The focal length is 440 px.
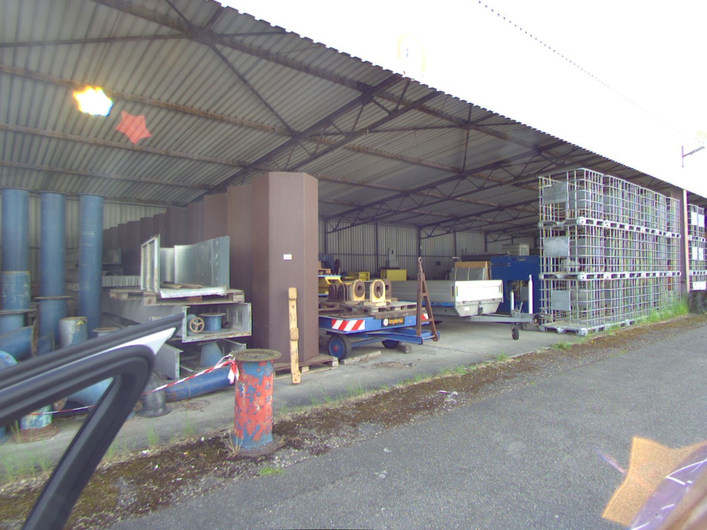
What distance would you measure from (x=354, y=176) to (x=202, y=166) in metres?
5.60

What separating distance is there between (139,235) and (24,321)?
5213 mm

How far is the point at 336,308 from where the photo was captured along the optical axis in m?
7.09

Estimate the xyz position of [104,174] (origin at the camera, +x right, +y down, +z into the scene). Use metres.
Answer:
(-7.90, -2.77, 13.47)

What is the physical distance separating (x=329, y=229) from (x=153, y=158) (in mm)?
11572

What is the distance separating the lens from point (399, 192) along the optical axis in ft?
62.8

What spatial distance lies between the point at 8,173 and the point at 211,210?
10.00m

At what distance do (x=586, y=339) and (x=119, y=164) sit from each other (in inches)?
518

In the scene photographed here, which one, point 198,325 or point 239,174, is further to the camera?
point 239,174

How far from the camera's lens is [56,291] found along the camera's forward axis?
6090 mm

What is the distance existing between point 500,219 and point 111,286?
25.3m

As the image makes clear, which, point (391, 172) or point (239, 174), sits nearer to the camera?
point (239, 174)

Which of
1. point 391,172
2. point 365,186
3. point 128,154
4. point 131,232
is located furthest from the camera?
point 365,186

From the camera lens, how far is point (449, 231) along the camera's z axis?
26255 mm

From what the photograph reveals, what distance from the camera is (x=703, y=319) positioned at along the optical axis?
1262 centimetres

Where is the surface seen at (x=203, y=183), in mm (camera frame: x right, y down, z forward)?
(-5491, -2872, 15646)

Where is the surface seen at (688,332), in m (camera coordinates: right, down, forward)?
(7.50, 1.46, 10.35)

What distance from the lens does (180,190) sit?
16.3m

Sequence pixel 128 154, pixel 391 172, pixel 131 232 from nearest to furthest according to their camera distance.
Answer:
1. pixel 131 232
2. pixel 128 154
3. pixel 391 172

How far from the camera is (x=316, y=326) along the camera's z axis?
6955 mm

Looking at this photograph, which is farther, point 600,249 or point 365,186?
point 365,186

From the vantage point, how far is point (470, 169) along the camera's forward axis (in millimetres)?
16388

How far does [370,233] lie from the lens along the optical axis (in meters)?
25.3
